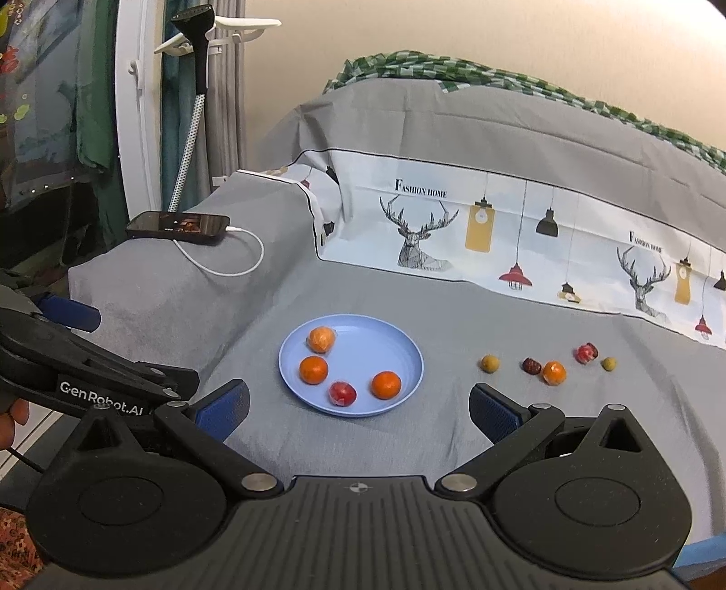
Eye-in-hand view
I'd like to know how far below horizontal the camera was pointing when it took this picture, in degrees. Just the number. 32
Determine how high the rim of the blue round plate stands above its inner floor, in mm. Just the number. 18
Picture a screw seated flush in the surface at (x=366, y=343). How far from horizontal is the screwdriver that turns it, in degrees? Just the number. 86
